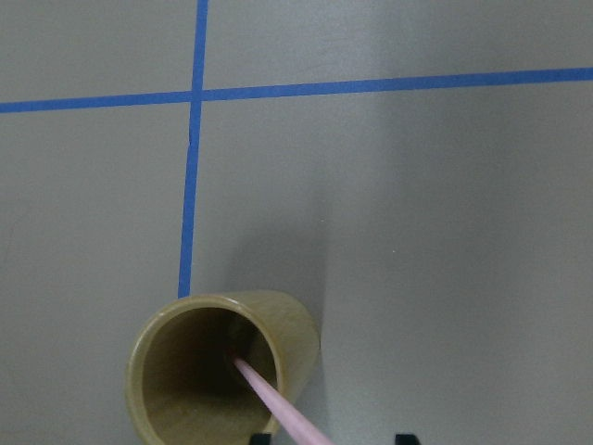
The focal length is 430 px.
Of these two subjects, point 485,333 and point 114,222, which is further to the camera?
point 114,222

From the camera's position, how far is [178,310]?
0.212 metres

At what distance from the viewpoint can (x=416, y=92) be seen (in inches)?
13.18

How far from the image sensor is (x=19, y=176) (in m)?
0.389

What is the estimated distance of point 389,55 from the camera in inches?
13.50

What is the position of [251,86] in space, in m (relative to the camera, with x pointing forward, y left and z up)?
(0.360, 0.039, 0.113)

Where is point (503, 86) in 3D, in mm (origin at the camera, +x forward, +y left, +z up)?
(324, -156, 102)

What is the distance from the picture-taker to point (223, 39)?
0.371m

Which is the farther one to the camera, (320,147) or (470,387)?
(320,147)

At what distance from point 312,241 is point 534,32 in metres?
0.232

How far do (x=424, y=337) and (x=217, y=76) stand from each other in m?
0.269

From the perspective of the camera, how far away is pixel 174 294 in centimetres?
34.7

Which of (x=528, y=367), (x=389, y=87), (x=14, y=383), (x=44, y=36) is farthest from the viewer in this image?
(x=44, y=36)

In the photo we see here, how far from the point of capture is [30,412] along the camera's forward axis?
0.355 m

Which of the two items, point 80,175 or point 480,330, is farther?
point 80,175

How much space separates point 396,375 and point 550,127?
21.3 centimetres

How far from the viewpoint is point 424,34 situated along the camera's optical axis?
1.116 ft

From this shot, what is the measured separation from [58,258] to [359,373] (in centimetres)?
27.0

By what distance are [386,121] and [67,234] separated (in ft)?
0.941

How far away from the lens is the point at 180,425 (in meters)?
0.229

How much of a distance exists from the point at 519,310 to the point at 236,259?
21.1 cm

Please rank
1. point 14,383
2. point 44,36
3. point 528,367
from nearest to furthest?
point 528,367, point 14,383, point 44,36

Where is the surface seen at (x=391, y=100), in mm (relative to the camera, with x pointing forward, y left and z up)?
(337, -74, 95)
